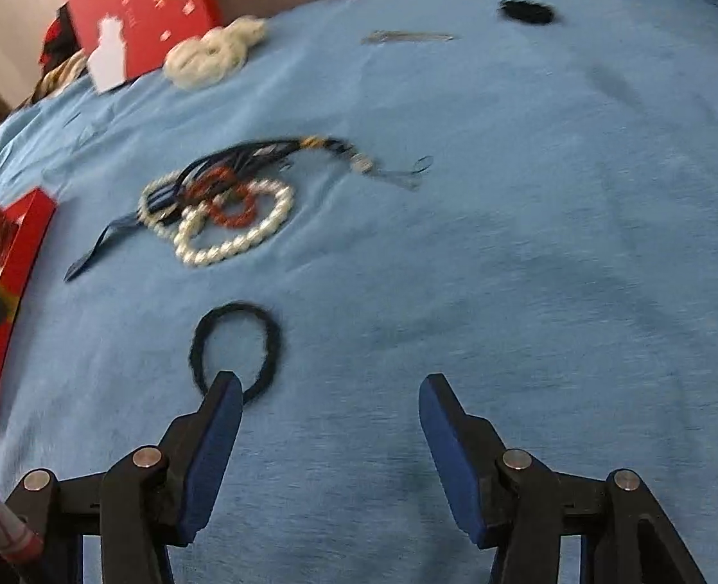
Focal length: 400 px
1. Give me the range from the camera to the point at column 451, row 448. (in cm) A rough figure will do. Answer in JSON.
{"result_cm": 9}
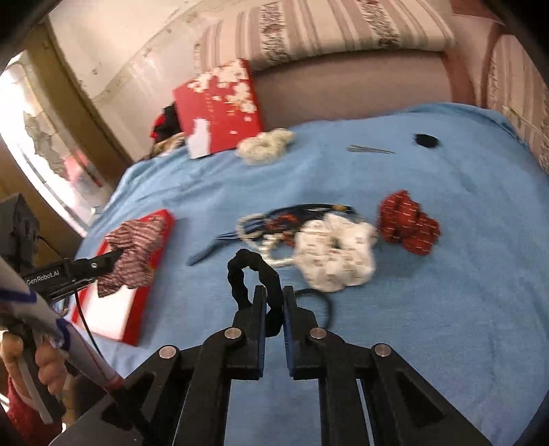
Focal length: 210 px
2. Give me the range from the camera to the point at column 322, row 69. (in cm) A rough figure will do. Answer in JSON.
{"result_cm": 40}
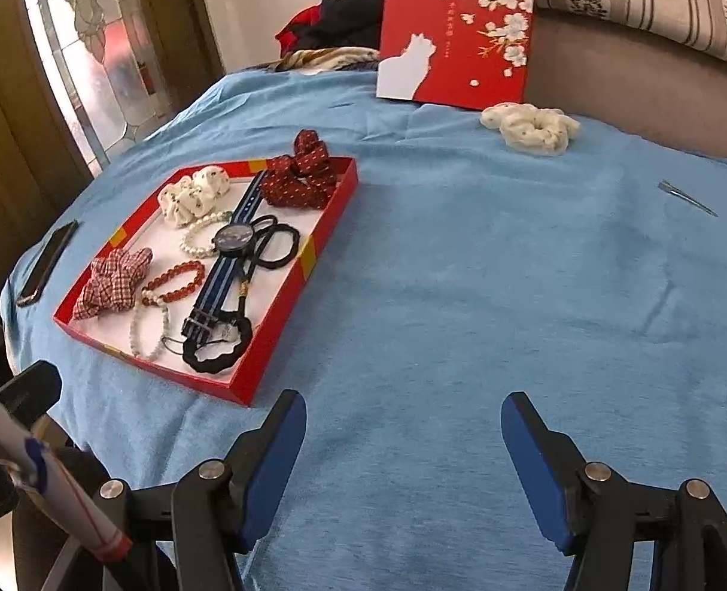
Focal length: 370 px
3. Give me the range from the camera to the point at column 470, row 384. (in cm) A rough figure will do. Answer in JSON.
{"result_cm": 22}
